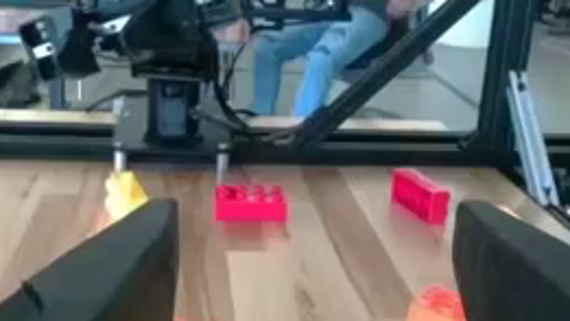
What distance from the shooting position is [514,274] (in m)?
0.090

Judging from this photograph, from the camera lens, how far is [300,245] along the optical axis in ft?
1.954

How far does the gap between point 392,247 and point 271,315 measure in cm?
15.3

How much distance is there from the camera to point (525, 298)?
0.088 m

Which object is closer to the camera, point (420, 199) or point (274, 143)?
point (420, 199)

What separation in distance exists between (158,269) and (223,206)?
543 mm

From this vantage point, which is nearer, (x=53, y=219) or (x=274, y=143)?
(x=53, y=219)

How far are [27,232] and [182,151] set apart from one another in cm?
20.3

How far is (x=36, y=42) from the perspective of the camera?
21.61 inches

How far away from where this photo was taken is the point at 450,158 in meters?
0.801

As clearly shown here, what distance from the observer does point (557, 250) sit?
8.9 cm

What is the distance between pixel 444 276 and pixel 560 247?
19.12 inches

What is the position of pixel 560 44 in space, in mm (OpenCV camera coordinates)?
(1929, -818, 4968)

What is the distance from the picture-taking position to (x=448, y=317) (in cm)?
47.3

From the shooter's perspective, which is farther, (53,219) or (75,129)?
(75,129)

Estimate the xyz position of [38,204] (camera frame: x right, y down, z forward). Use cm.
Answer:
(-22.2, 3.9, 63.3)

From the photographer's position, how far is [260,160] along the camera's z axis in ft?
2.519

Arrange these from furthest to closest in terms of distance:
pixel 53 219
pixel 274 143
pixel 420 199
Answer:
pixel 274 143 → pixel 420 199 → pixel 53 219

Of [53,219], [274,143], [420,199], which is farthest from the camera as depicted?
[274,143]

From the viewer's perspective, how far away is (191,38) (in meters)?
0.594

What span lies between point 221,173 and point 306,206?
0.103m

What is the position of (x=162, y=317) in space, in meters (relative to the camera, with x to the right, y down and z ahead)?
(-0.016, 0.020, 0.093)

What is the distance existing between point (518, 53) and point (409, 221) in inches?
9.71
